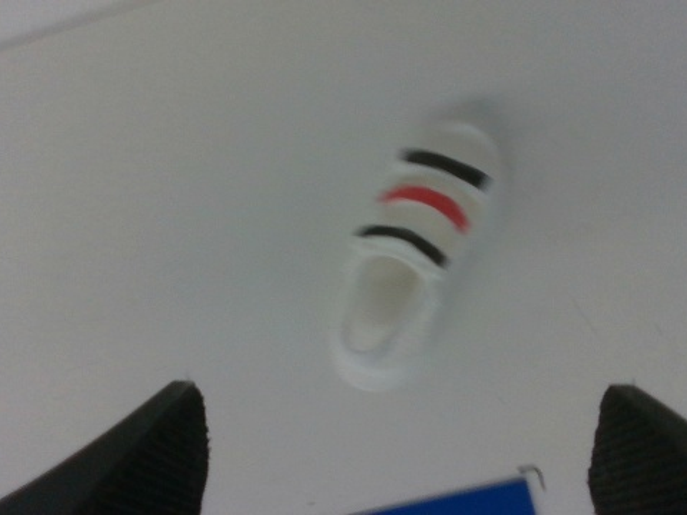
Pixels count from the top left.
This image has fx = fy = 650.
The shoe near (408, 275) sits 0.291 m from the camera.
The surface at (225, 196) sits 0.331 m from the camera.
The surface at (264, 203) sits 0.325 m from the camera.
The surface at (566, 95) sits 0.307 m from the camera.
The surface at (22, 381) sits 0.342 m from the camera.
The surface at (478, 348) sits 0.296 m from the camera.
